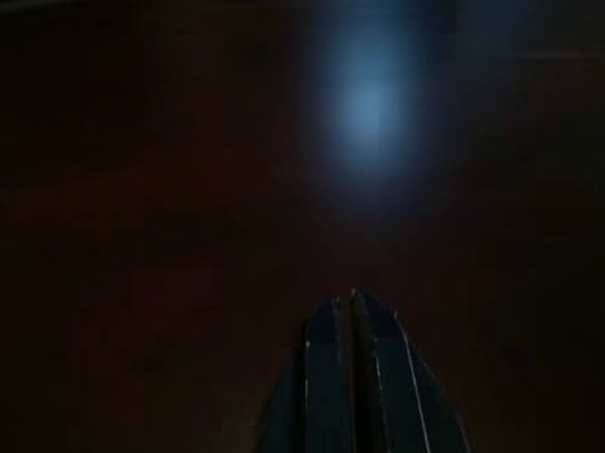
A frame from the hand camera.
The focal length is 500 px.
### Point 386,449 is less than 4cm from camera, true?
Nope.

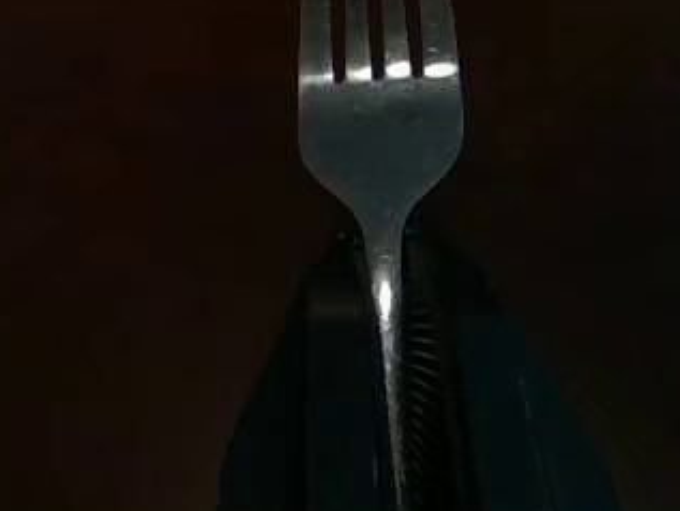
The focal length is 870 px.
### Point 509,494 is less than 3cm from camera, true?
Nope.

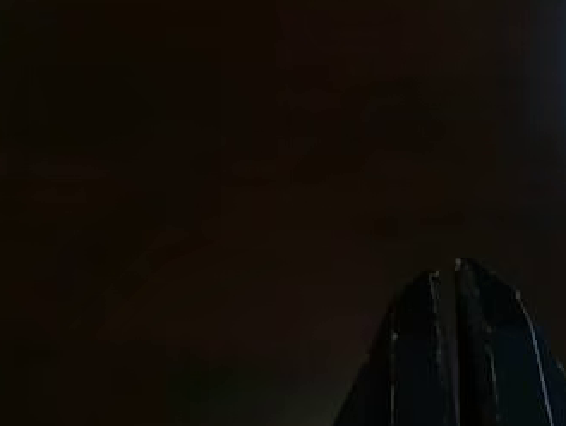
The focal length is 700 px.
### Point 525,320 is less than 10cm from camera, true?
Yep.

